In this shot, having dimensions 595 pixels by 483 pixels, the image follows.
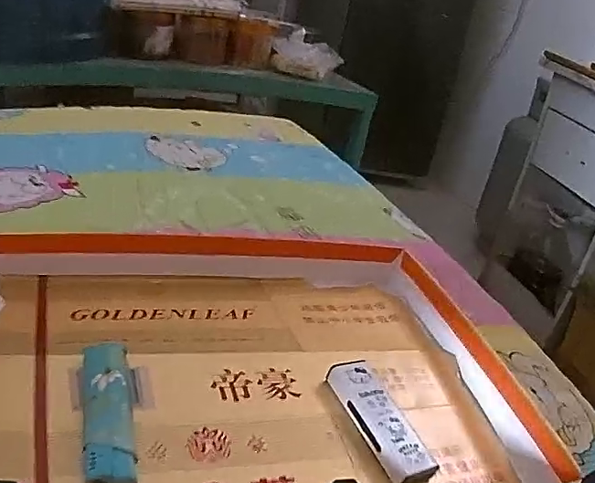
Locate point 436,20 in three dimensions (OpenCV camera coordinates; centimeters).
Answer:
(59.2, -90.7, 212.8)

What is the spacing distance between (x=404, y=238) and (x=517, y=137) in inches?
55.84

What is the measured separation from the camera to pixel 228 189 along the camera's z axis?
0.54 metres

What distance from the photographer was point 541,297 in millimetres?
1535

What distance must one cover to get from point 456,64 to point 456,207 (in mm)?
615

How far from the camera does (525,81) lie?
2.12 meters

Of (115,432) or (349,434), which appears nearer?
(115,432)

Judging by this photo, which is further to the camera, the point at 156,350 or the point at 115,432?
the point at 156,350

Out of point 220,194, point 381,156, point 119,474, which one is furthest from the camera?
point 381,156

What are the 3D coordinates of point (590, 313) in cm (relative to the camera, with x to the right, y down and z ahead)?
(76.2, 14.6, 129.7)

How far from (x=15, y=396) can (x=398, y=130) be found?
2.23 meters

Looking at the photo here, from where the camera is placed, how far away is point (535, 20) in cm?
204.9

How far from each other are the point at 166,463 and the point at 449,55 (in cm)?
230.4

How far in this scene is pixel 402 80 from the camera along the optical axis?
2209mm

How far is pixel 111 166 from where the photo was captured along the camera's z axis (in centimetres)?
53.2

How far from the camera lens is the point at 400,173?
2.44 m

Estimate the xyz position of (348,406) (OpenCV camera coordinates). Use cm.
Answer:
(2.9, 8.6, 28.8)

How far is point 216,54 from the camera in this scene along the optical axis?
1082 millimetres

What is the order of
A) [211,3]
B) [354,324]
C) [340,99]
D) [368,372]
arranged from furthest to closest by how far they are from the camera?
1. [340,99]
2. [211,3]
3. [354,324]
4. [368,372]

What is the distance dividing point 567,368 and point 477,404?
1216 millimetres

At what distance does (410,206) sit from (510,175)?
53.2 centimetres

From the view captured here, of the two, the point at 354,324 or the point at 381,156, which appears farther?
the point at 381,156

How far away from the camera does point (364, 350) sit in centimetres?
34.7
